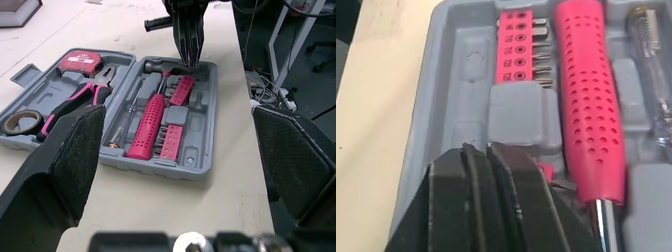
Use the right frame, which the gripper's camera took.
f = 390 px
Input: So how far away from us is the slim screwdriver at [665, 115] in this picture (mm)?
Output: Close to 158 mm.
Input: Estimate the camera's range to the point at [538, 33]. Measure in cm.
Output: Somewhere near 18.2 cm.
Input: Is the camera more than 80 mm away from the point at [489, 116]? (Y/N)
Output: Y.
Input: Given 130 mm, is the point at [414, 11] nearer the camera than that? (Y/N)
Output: N.
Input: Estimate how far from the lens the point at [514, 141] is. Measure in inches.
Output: 5.9 in or so.
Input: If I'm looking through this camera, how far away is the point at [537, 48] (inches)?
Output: Close to 7.2 in.
